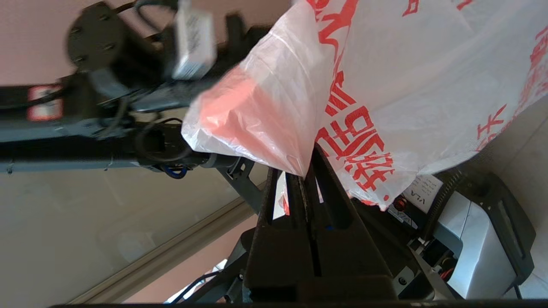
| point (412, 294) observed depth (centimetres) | 39 |
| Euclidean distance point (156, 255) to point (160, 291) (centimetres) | 11 |
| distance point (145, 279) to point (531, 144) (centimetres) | 109 |
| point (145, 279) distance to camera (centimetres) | 87 |
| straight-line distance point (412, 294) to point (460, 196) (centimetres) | 18 |
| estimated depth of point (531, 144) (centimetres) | 59 |
